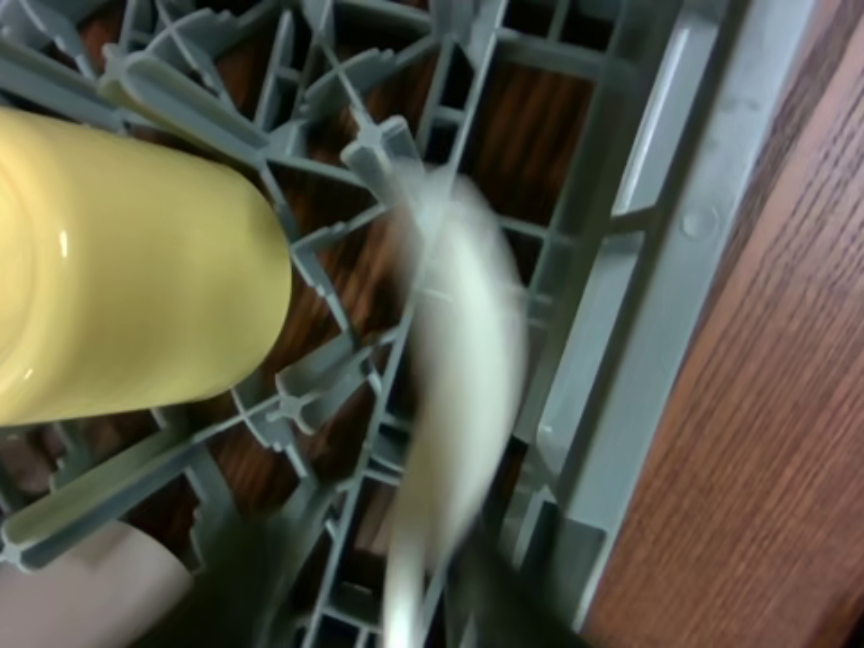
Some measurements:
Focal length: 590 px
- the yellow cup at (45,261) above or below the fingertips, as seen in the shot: above
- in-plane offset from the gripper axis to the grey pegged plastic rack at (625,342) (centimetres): right: 4.4; up: 2.8
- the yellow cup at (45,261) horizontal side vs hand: left
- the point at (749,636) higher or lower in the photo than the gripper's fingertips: lower
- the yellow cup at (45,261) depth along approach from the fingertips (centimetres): 1.6
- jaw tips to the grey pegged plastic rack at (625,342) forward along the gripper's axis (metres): 0.016
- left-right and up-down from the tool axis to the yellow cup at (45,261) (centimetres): left: 5.0; up: 4.1
